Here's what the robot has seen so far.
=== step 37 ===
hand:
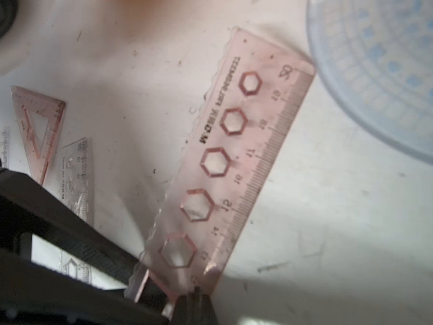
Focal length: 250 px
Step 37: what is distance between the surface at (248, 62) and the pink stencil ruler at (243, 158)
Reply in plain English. ~34mm
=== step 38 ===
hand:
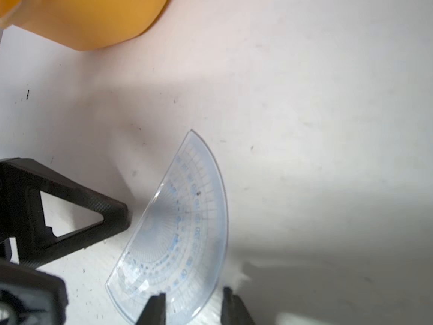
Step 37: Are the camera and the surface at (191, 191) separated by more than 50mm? yep
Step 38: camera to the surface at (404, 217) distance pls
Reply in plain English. Roughly 77mm from the viewpoint.
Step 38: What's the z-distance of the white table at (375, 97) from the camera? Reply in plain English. 84mm, roughly.
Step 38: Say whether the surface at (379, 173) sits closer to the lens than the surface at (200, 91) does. yep
